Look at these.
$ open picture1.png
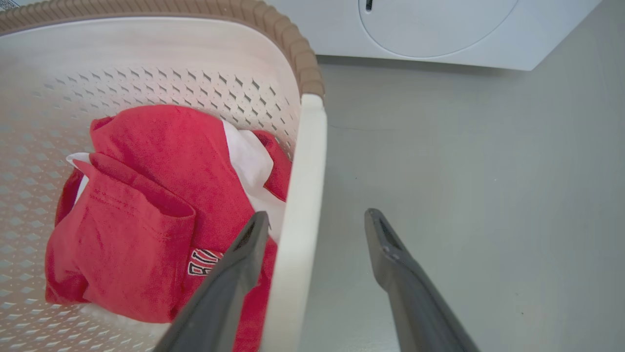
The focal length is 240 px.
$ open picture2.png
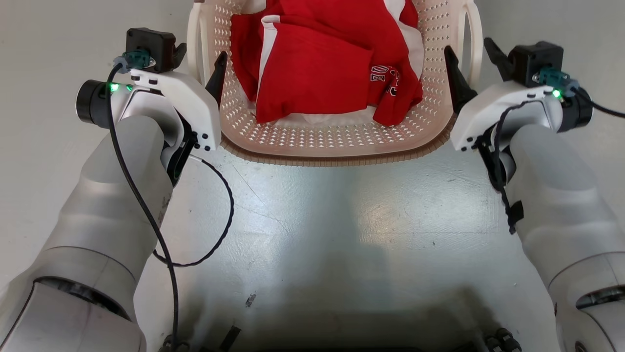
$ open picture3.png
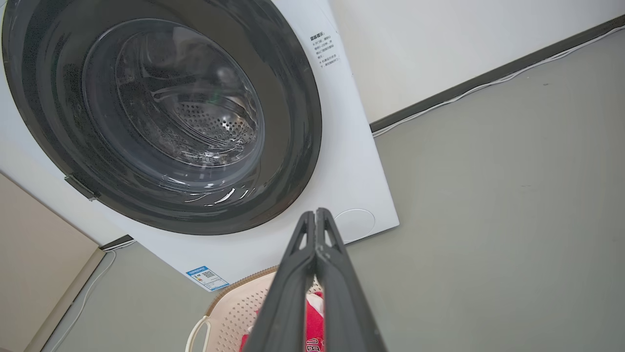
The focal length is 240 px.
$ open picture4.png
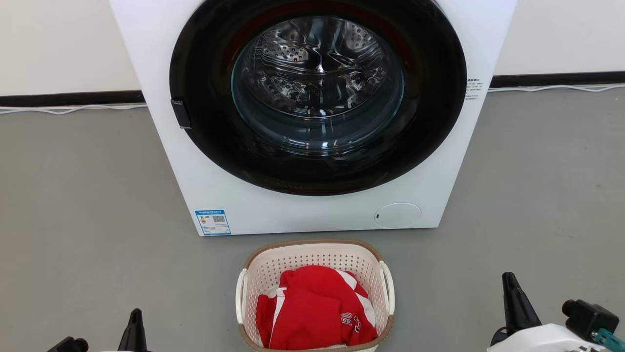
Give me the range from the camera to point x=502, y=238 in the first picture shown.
~0.199 m

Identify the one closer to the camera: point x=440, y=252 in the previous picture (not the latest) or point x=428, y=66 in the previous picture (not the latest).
point x=440, y=252 in the previous picture (not the latest)

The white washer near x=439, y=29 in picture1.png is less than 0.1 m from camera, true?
no

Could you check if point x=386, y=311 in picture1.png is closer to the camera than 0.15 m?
no

